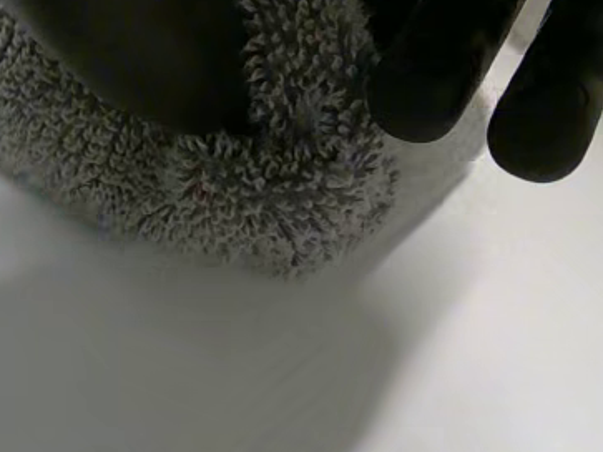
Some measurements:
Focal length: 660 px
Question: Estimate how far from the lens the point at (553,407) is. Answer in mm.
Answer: 309 millimetres

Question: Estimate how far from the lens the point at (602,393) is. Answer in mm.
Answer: 329 millimetres

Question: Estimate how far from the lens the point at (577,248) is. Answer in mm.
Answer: 400 millimetres

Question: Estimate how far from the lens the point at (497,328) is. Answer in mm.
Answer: 324 millimetres

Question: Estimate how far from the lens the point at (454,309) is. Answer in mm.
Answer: 319 millimetres

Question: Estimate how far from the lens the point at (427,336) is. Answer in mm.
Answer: 300 millimetres

